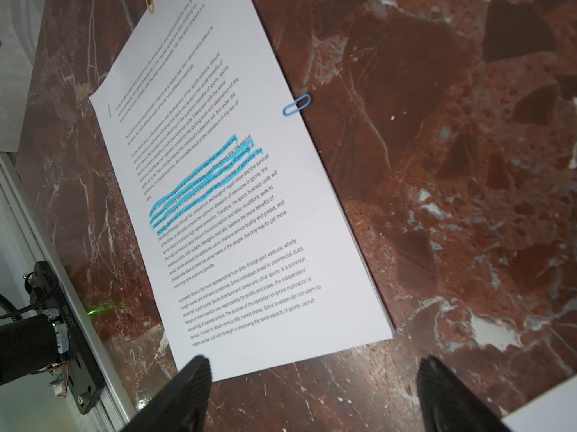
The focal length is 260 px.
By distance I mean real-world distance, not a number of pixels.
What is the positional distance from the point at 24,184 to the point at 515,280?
0.608 metres

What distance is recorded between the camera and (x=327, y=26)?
0.511 feet

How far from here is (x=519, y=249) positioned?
0.366 feet

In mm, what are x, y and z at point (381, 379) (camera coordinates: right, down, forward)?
(56, 91, 152)

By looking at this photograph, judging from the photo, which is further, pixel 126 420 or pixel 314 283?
pixel 126 420

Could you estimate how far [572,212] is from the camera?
101 mm

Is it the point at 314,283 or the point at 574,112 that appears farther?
the point at 314,283

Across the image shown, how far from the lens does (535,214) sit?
0.108m

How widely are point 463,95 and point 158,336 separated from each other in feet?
1.023

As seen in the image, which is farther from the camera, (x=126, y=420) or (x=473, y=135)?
(x=126, y=420)

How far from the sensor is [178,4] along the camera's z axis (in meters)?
0.225

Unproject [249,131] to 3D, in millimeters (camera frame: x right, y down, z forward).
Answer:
(-27, -57, 193)

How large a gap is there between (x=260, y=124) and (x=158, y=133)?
4.65 inches

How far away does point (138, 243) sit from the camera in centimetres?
28.3

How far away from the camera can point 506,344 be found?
0.116m

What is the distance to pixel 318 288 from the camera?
171 mm

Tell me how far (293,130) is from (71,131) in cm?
32.0
